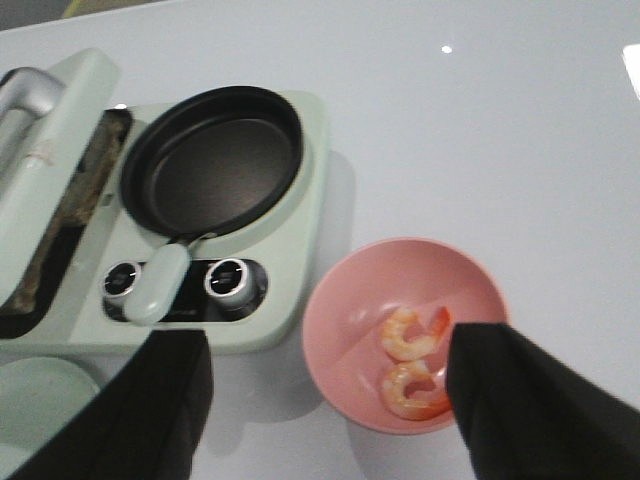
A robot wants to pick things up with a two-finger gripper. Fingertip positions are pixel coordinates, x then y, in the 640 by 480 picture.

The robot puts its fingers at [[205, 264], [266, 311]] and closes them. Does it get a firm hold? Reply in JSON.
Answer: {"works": false, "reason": "blocked"}

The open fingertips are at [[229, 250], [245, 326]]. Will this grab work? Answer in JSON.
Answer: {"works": true}

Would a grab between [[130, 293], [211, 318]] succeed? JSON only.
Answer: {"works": true}

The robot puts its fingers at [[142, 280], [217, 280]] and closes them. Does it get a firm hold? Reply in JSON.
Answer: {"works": true}

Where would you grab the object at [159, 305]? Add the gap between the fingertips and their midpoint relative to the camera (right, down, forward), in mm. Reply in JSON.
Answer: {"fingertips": [[122, 315], [223, 286]], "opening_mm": 77, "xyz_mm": [-105, 53, 358]}

